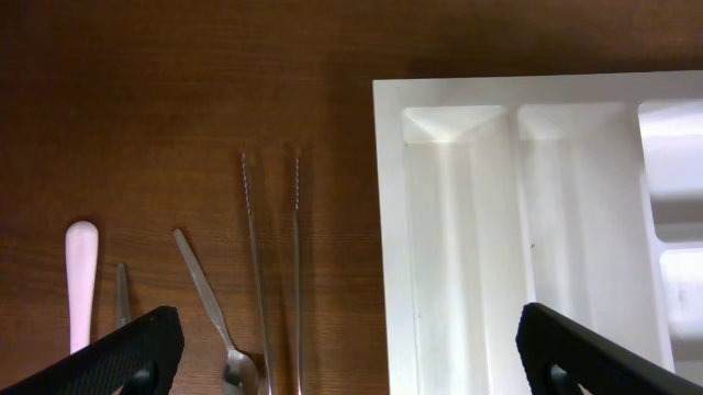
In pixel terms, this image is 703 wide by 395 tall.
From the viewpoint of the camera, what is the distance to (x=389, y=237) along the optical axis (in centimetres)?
22.3

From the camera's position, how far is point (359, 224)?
27.3 cm

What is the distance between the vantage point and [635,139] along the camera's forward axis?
9.32 inches

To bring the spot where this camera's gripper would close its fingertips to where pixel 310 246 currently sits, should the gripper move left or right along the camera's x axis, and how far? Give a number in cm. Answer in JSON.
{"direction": "left", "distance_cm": 3.1}

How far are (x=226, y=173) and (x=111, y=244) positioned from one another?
0.101m

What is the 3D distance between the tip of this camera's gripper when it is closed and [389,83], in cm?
18.0

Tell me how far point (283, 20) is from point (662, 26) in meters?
0.322

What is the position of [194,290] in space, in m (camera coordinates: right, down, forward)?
(-0.117, 0.068, 0.264)

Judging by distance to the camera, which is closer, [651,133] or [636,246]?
[636,246]

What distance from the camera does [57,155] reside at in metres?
0.274

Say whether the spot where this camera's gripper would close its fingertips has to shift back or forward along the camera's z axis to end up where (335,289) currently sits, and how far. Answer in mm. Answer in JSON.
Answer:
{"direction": "forward", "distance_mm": 172}

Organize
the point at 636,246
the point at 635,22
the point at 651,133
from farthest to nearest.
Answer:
the point at 635,22
the point at 651,133
the point at 636,246

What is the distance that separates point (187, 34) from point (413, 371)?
30.4cm

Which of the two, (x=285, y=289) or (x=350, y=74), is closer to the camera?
(x=285, y=289)

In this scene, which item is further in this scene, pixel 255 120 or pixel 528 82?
pixel 255 120

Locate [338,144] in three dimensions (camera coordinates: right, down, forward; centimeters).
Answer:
(-1.1, -4.3, 28.1)

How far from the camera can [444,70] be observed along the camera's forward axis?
0.291 metres

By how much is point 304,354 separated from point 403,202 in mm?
135

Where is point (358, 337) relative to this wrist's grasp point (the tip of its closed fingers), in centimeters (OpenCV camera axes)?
(0.5, 6.9, 16.8)

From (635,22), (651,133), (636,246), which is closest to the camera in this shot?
(636,246)

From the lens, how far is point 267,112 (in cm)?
28.3

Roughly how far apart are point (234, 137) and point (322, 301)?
14.3 centimetres

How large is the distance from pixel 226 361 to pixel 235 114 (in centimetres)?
18.7

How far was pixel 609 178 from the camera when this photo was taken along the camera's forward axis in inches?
9.96

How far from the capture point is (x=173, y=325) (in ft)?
0.303

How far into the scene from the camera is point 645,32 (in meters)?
0.301

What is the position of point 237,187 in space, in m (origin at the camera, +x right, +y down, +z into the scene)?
(-0.089, -0.009, 0.275)
